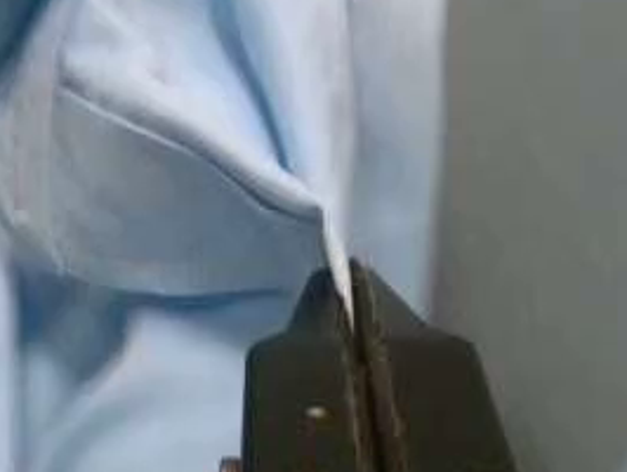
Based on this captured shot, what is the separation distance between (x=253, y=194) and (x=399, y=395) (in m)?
0.058

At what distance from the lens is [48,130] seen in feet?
0.578

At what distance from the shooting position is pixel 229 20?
0.172m

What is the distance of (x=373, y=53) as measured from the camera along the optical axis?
175 mm

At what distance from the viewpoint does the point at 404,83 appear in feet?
0.578

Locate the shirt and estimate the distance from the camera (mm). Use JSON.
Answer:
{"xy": [161, 112], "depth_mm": 162}

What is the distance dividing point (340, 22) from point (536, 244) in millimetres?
210

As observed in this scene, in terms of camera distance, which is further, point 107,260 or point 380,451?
point 107,260

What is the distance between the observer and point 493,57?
35.6 centimetres

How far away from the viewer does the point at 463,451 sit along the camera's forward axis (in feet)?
0.345

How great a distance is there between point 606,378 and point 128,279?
238 mm

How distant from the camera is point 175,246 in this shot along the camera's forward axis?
0.577 ft

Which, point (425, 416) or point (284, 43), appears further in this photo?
point (284, 43)

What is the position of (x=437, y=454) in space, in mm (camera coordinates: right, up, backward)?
(17, -22, -104)

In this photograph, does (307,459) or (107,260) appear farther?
(107,260)

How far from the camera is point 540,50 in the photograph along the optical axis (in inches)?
13.49

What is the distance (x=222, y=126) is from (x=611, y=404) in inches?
9.49

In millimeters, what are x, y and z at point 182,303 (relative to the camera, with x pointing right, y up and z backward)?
(-32, -12, -184)
